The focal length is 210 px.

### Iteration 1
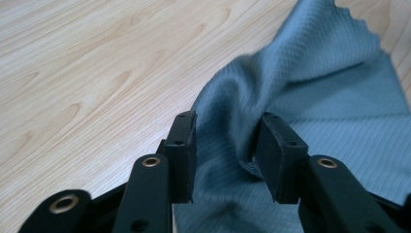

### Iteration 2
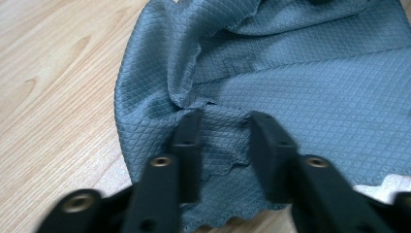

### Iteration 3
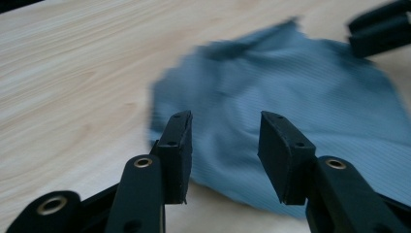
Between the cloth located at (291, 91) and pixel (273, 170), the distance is 13.3 centimetres.
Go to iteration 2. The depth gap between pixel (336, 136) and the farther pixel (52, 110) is 5.6 centimetres.
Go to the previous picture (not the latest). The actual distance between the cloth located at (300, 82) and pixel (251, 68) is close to 2.8 centimetres.
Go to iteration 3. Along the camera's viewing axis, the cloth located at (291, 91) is 19.9 centimetres out.
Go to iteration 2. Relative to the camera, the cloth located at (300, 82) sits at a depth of 9.5 centimetres.
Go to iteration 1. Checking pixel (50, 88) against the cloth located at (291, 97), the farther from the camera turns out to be pixel (50, 88).
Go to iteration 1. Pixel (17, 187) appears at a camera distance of 14.7 centimetres.
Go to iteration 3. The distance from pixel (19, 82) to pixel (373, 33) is 34.1 centimetres.
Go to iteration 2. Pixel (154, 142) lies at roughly 8.2 centimetres from the camera.
